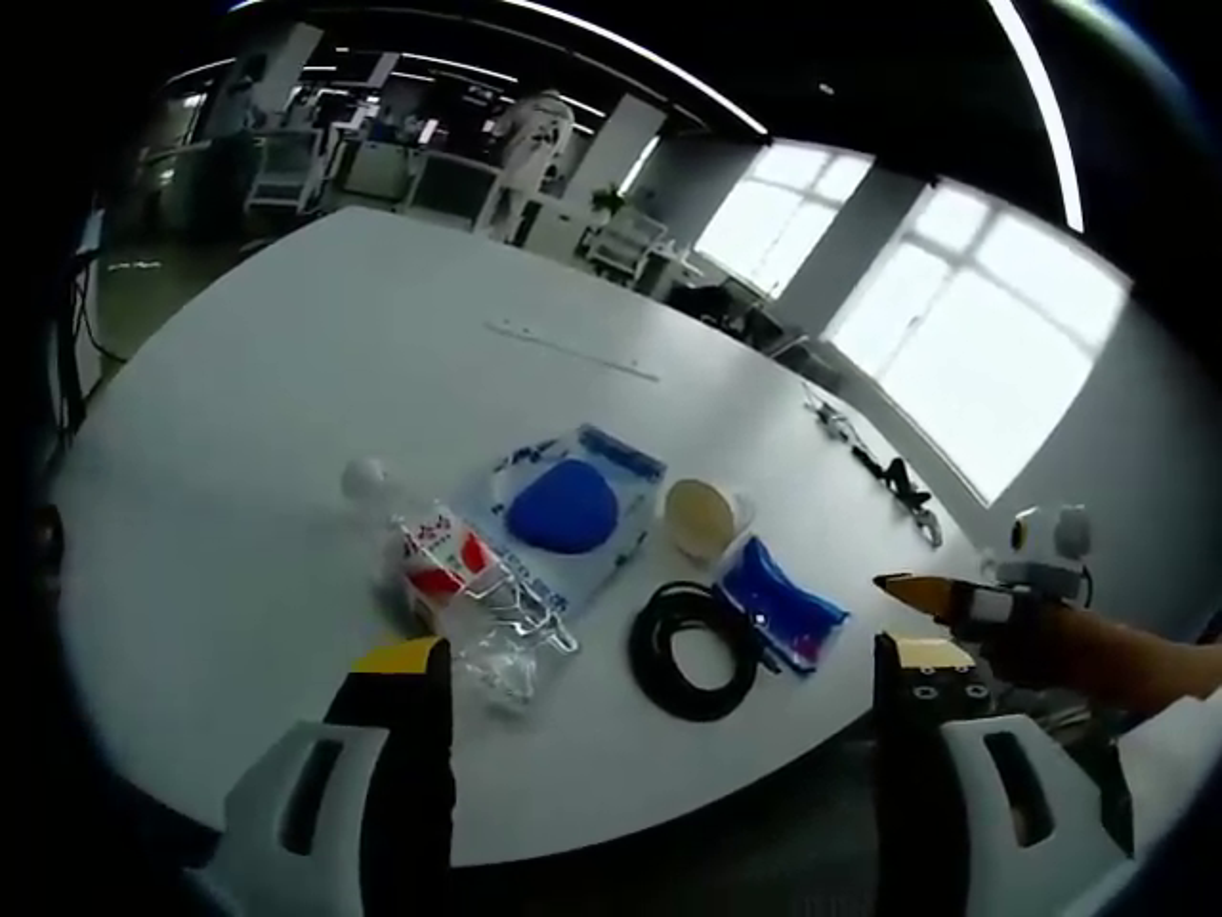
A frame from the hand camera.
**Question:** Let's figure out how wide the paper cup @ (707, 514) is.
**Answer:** roughly 3 inches

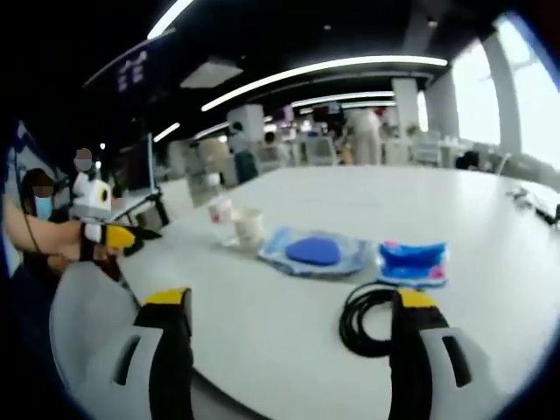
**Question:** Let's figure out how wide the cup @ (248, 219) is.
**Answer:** roughly 2 inches

